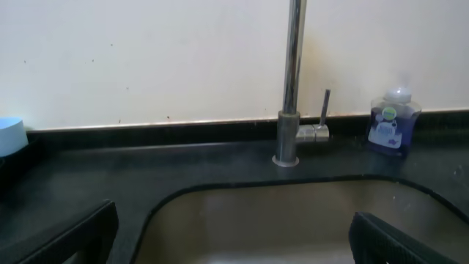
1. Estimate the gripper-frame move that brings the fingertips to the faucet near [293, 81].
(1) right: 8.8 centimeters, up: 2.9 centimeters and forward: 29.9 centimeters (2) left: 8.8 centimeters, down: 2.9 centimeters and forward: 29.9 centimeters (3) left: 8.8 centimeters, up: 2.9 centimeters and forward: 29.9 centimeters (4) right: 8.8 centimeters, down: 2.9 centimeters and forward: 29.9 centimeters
4
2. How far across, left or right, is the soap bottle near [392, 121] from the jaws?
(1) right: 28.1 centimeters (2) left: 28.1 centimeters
1
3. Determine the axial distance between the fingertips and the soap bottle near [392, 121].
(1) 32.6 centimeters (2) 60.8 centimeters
1
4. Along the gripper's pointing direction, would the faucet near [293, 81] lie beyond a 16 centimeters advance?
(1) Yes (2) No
1
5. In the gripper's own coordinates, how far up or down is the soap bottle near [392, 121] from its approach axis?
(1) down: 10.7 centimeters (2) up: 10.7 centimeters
1
